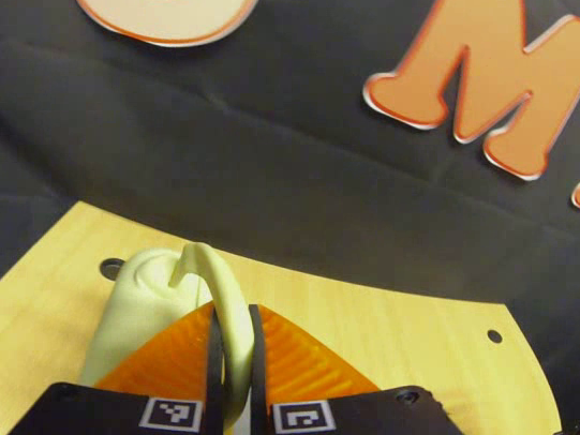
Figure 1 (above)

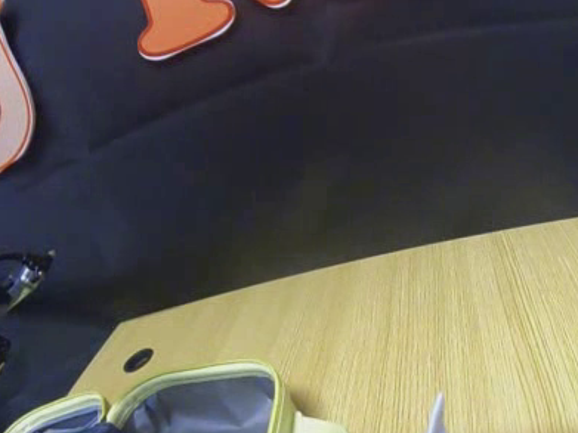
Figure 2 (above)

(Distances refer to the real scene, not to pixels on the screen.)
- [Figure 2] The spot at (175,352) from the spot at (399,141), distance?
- 45.3 centimeters
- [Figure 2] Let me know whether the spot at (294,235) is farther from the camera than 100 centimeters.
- No
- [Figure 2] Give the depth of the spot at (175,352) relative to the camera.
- 66.6 centimeters
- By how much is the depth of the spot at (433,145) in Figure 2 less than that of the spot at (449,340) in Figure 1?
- 16.7 centimeters
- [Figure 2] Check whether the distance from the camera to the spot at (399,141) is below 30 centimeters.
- No
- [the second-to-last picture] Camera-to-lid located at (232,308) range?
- 13.1 centimeters
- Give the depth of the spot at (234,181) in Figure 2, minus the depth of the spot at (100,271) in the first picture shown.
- 10.1 centimeters
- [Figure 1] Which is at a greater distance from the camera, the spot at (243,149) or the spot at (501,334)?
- The spot at (501,334)
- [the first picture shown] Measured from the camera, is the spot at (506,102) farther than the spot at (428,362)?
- No
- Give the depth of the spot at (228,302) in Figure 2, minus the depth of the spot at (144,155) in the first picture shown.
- 22.6 centimeters
